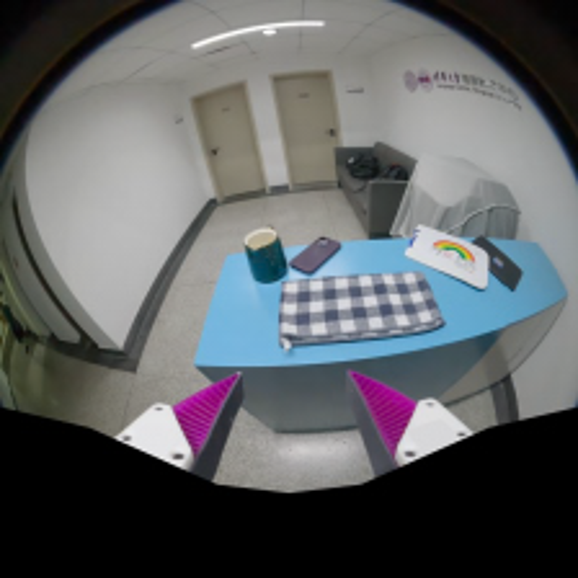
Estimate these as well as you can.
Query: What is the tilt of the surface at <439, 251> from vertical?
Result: About 86°.
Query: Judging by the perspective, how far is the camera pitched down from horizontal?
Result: About 45°.
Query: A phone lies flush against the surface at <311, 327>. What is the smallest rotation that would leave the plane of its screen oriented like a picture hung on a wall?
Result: About 87°.
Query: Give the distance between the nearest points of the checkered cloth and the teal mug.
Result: About 37 mm.
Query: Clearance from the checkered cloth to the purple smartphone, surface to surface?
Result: About 45 mm.
